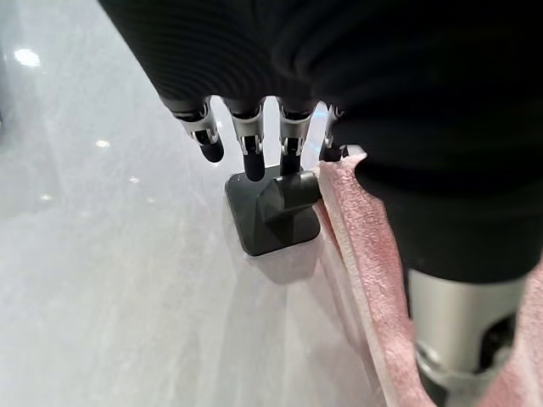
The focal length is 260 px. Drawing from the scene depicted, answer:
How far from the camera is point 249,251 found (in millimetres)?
208

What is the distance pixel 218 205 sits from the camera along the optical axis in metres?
0.209

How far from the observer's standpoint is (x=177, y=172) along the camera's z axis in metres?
0.205

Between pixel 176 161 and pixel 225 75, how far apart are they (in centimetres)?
14.3

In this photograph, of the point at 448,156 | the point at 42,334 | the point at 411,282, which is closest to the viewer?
the point at 448,156

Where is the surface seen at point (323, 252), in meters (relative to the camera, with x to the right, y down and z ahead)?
(0.039, 0.028, 0.222)

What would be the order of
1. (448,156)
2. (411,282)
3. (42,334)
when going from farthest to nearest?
(42,334)
(411,282)
(448,156)

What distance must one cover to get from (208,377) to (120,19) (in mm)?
205

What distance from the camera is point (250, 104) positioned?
0.131 m

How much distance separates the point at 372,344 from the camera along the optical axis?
19.1cm

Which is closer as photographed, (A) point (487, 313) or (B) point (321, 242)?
(A) point (487, 313)

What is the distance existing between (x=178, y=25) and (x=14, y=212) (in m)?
0.195

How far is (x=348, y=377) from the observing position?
212 millimetres

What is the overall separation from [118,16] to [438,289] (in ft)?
0.322

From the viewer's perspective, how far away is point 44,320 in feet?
0.563

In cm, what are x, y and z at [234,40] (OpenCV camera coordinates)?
(-1.1, -4.4, 6.6)

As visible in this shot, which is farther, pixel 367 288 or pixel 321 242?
pixel 321 242

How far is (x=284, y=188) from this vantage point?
6.96 inches

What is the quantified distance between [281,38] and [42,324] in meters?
0.219

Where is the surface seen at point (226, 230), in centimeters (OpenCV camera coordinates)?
(-4.0, 0.9, 20.8)

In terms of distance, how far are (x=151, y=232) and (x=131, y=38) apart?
15.0 centimetres

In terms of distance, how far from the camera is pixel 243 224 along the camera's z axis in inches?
8.29

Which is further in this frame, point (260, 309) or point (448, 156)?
point (260, 309)
